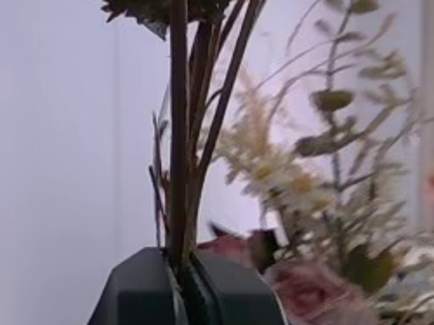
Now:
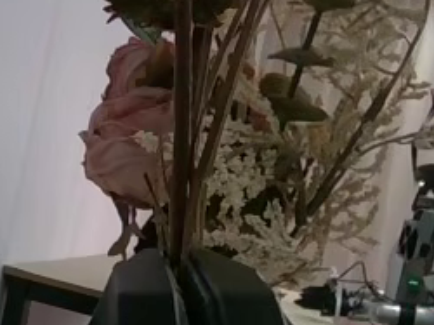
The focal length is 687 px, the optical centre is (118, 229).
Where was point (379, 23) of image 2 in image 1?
moved
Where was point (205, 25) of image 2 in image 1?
on the gripper
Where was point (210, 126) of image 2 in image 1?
on the gripper
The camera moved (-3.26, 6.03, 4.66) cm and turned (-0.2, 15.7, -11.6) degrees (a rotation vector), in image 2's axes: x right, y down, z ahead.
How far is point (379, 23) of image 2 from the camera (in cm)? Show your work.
Same point in image 1: it moved, so can't triangulate
Depth by eye ≈ 18.8 cm
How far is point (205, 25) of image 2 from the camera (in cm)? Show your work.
Same point in image 1: it moves with the camera, so can't triangulate
Depth by eye ≈ 10.2 cm
